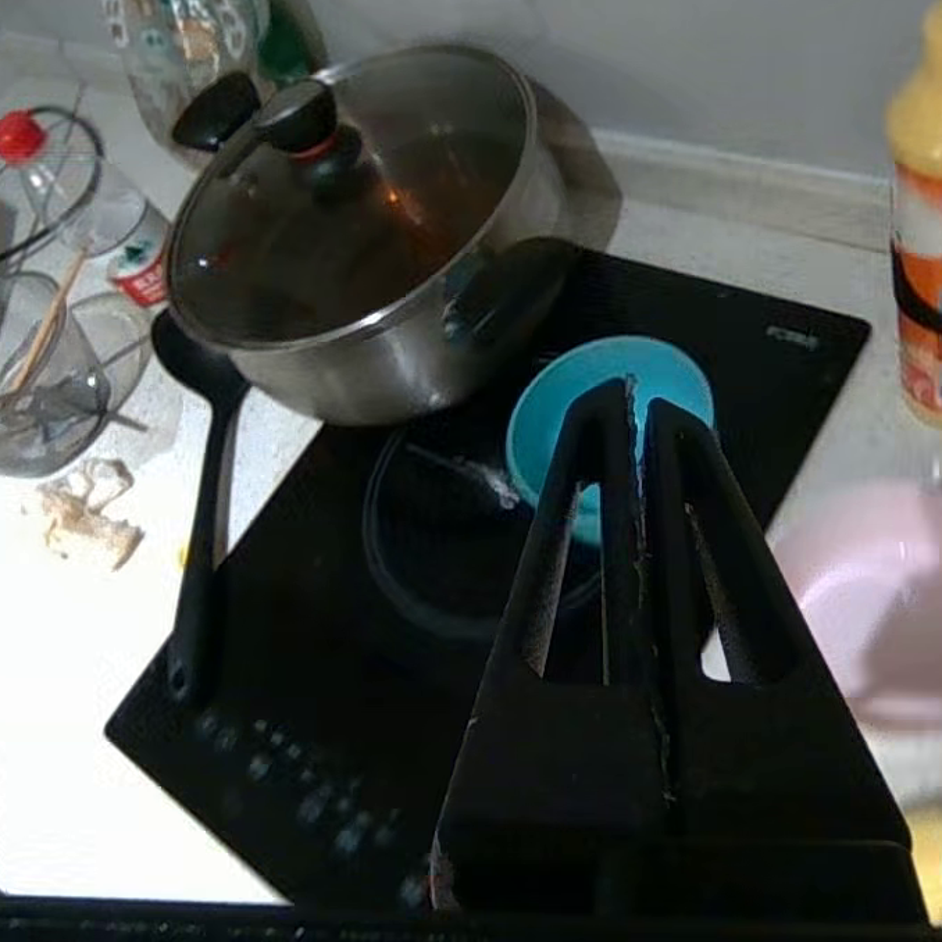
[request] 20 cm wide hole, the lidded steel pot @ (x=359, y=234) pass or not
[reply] No
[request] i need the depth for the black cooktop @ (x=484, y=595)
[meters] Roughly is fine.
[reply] 0.51 m.
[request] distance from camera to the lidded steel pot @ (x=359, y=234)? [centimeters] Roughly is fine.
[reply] That's 57 cm.
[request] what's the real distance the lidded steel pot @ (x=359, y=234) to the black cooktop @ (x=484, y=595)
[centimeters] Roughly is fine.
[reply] roughly 24 cm
